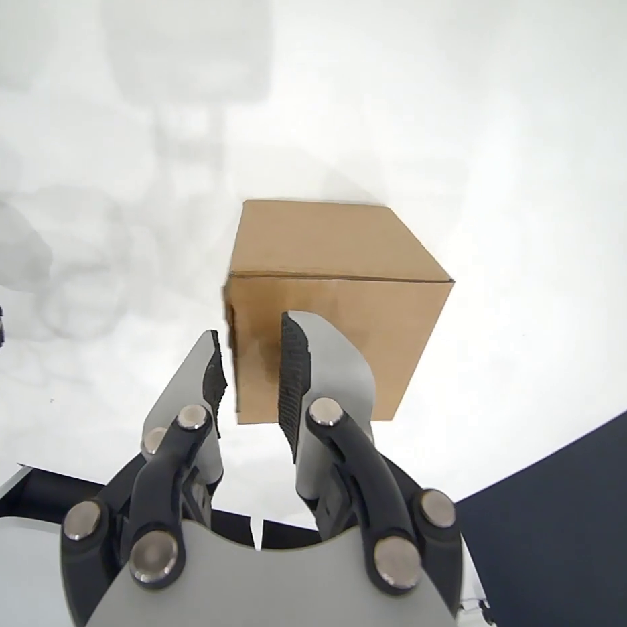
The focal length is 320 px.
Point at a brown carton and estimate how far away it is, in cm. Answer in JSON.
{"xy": [347, 263], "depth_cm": 12.0}
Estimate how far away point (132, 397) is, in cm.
27.7
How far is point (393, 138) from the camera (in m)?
0.16
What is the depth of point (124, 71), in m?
0.14
